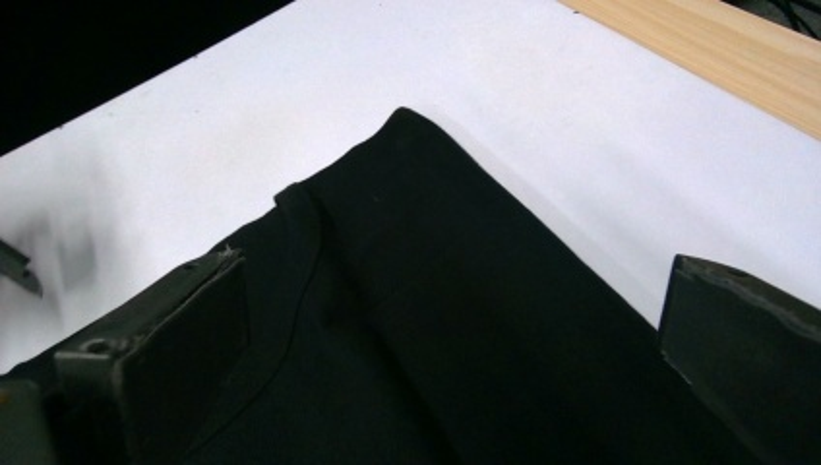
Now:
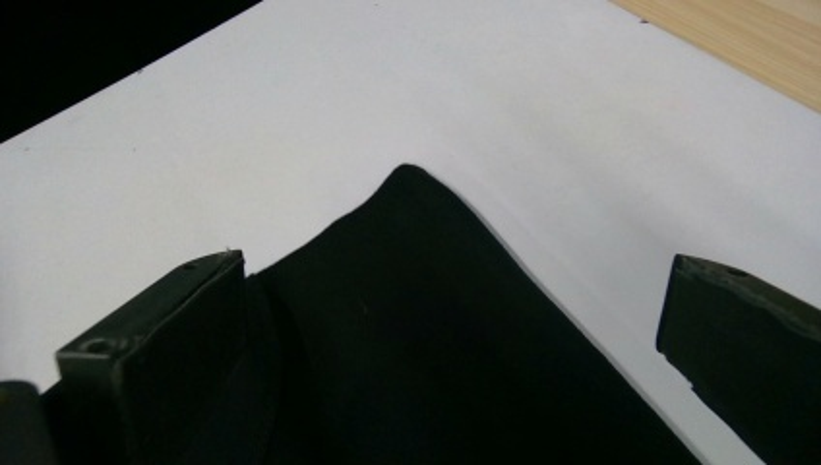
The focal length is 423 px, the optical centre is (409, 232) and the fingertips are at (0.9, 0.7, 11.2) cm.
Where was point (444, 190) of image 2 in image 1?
[432, 126]
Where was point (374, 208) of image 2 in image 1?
[380, 139]
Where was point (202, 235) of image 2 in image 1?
[254, 164]
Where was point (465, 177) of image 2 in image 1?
[446, 116]
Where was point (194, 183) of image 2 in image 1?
[246, 131]
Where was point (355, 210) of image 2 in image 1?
[365, 141]
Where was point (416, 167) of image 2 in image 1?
[411, 109]
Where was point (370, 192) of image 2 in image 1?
[377, 128]
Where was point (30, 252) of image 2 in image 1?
[123, 183]
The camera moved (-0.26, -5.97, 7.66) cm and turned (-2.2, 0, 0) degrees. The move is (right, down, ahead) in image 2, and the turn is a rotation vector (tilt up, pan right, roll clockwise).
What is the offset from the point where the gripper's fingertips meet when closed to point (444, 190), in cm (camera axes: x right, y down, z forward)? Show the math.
Match in image 1: (432, 126)
Lens distortion: small
Corrected for the turn = (432, 126) rotated by (2.2, 0, 0) degrees = (432, 109)
Disparity in y = 109 - 190 = -81 px
Pixels from centre = 109 - 232 = -123 px
Depth = (focal length * move down - pixels from centre * move ahead) / disparity = (423 * (-5.97) - (-123) * 7.66) / (-81) = (-2525.31 - (-942.18)) / (-81) = -1583.13 / (-81) = 19.5 cm
Right of the camera = (x - centre x) * depth / focal length = (444 - 409) * 19.5 / 423 = 1.6 cm
Down from the camera = (y - centre y) * depth / focal length = (190 - 232) * 19.5 / 423 = -1.9 cm
Offset = (right, down, depth) - fingertips = (1.6, -1.9, 19.5) - (0.9, 0.7, 11.2) = (0.7, -2.6, 8.3) cm
Would the fingertips close on that exact spot? no
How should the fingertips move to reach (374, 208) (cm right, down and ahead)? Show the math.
Match in image 1: (380, 139)
Lens distortion: small
Corrected for the turn = (380, 139) rotated by (2.2, 0, 0) degrees = (380, 122)
Disparity in y = 122 - 208 = -86 px
Pixels from centre = 122 - 232 = -110 px
Depth = (focal length * move down - pixels from centre * move ahead) / disparity = (423 * (-5.97) - (-110) * 7.66) / (-86) = (-2525.31 - (-842.6)) / (-86) = -1682.71 / (-86) = 19.6 cm
Right of the camera = (x - centre x) * depth / focal length = (374 - 409) * 19.6 / 423 = -1.6 cm
Down from the camera = (y - centre y) * depth / focal length = (208 - 232) * 19.6 / 423 = -1.1 cm
Offset = (right, down, depth) - fingertips = (-1.6, -1.1, 19.6) - (0.9, 0.7, 11.2) = (-2.5, -1.8, 8.4) cm
Would the fingertips close on that exact spot? no
